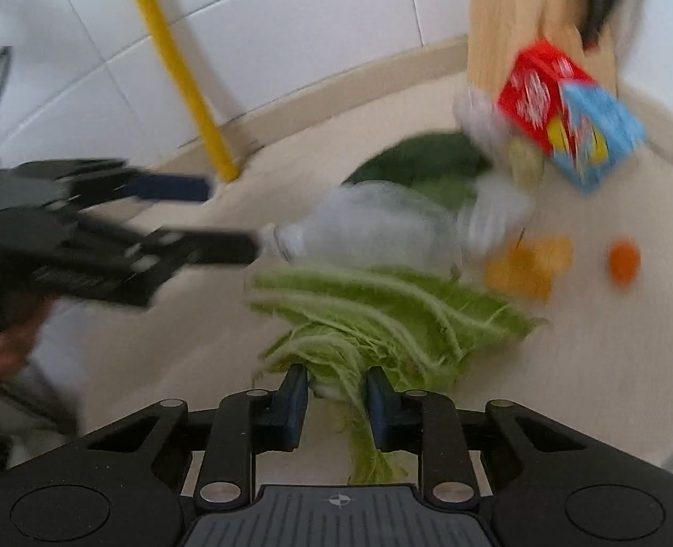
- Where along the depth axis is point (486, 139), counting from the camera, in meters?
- roughly 0.261 m
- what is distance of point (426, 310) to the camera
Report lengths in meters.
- roughly 0.144 m
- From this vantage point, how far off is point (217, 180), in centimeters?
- roughly 39.4 cm
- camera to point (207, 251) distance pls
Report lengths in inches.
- roughly 6.6 in
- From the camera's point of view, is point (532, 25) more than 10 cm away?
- yes
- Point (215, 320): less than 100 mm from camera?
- no
